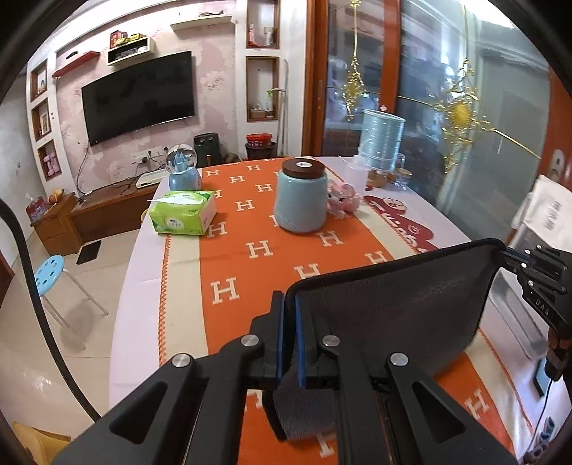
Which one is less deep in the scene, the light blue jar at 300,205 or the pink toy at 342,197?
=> The light blue jar
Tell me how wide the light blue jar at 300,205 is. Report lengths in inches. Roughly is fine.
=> 4 inches
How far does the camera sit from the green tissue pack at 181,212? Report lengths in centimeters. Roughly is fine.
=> 43 centimeters
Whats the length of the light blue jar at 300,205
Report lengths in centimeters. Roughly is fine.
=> 16 centimeters
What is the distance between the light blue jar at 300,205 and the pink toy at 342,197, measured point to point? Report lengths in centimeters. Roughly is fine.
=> 13 centimeters
